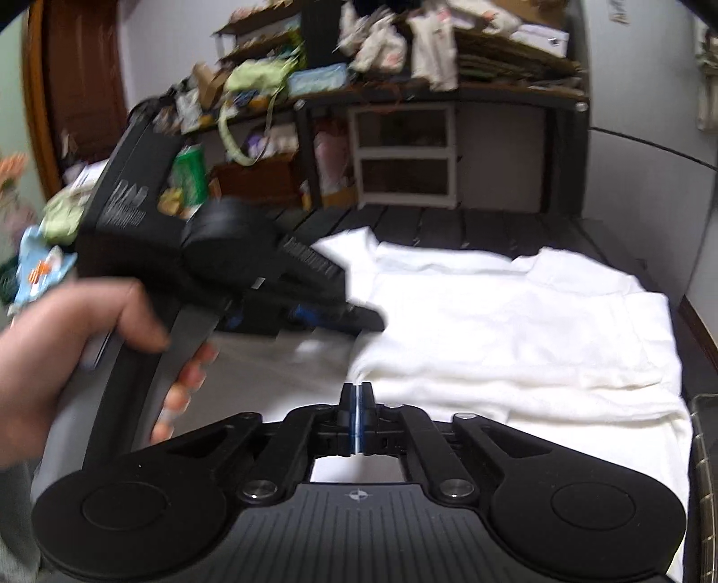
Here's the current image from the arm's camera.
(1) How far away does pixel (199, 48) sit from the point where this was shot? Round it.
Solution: The depth is 52 inches.
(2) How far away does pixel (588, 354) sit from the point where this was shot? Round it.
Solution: The depth is 7 inches.
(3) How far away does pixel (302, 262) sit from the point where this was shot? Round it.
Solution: The depth is 6 inches.
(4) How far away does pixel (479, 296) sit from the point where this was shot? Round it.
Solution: The depth is 9 inches.
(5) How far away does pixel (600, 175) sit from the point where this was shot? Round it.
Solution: The depth is 28 inches.
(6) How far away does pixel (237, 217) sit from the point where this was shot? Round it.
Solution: The depth is 5 inches.
